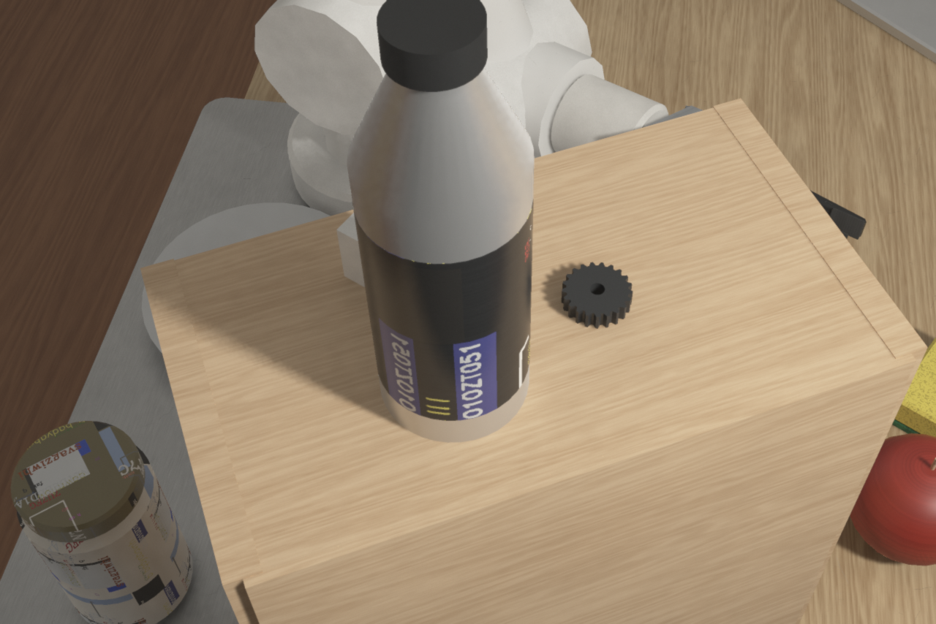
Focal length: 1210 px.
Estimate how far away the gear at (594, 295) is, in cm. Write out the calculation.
Real size ≈ 2.8 cm
Edges: (561, 295), (632, 295)
Size in the image = 632 - 561 = 71 px
Depth = focal length * real size / size in the image = 1210 * 2.8 / 71 = 47.7 cm
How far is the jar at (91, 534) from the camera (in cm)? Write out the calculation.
Real size ≈ 7.0 cm
Edges: (47, 564), (161, 487)
Size in the image = sqrt((161 - 47)^2 + (564 - 487)^2) = 138 px
Depth = focal length * real size / size in the image = 1210 * 7.0 / 138 = 61.4 cm
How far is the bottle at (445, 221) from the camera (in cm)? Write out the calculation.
Real size ≈ 5.5 cm
Edges: (355, 221), (532, 221)
Size in the image = 532 - 355 = 177 px
Depth = focal length * real size / size in the image = 1210 * 5.5 / 177 = 37.6 cm
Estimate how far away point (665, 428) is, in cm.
44.6
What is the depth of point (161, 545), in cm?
66.7
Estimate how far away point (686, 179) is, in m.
0.52
